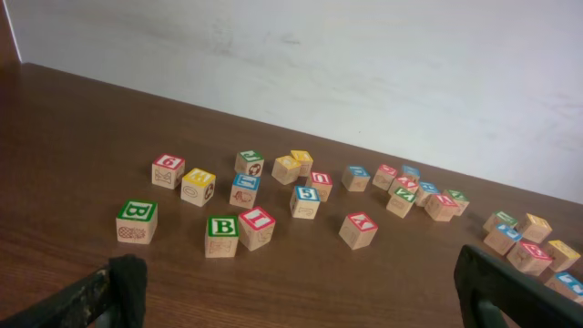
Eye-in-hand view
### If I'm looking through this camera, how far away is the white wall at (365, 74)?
56.3 centimetres

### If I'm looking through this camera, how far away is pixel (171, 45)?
56.0 centimetres

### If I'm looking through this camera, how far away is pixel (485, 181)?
65.1 centimetres

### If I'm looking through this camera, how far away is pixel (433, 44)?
53.0 centimetres

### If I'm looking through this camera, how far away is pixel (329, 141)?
62.4 centimetres

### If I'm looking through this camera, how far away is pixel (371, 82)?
57.0 centimetres

